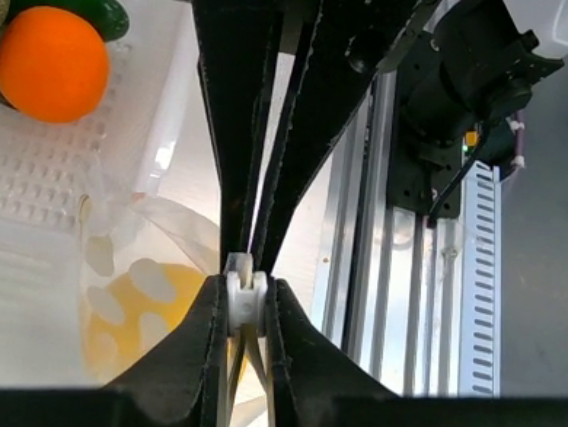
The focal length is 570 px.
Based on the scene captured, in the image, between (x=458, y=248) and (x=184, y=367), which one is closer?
(x=184, y=367)

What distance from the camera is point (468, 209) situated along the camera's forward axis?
0.525m

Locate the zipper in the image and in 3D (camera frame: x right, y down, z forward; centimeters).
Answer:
(248, 306), at (-0.8, 2.2, 13.1)

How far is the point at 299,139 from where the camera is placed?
0.129 metres

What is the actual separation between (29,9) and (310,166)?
31.5cm

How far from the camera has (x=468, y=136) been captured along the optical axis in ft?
1.785

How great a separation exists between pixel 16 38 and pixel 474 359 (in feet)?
1.369

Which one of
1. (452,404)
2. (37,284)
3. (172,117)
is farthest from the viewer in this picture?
(37,284)

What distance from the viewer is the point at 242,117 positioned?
12.6 centimetres

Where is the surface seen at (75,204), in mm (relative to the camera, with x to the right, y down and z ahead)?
(-151, -6, 403)

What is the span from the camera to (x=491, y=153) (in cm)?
55.7

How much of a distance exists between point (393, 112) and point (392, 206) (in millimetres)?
91

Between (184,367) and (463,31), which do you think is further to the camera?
(463,31)

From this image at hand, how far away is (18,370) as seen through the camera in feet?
1.168

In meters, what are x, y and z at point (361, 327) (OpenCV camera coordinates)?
(0.061, 0.090, 0.450)

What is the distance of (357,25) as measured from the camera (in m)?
0.111

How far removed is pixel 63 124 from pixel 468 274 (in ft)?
1.165

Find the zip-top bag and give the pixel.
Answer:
[140,223]

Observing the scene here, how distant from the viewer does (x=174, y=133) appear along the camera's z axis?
338mm
